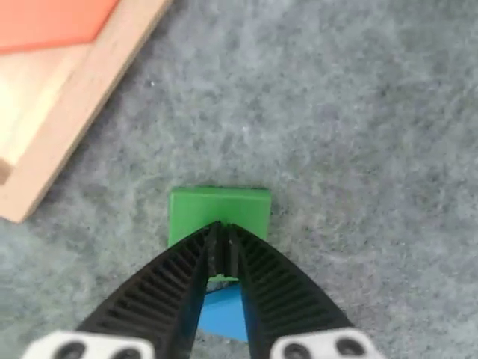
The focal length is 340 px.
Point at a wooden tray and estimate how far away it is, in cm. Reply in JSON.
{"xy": [55, 89], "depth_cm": 10.3}
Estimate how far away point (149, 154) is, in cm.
11.7
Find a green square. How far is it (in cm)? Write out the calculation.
Location: (196, 207)
Opposite edges: (169, 217), (269, 213)
Apparent size = sqrt((269 - 169)**2 + (217 - 213)**2) = 100 px
Real size ~ 3.6 cm
Distance from the camera = focal length * real size / apparent size = 340 * 3.6 / 100 = 12.2 cm
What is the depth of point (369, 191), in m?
0.131
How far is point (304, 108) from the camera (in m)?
0.118
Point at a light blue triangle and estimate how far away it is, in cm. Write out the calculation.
Location: (221, 318)
Opposite edges: (217, 290), (223, 335)
Apparent size = sqrt((223 - 217)**2 + (335 - 290)**2) = 45 px
Real size ~ 1.8 cm
Distance from the camera = focal length * real size / apparent size = 340 * 1.8 / 45 = 13.6 cm
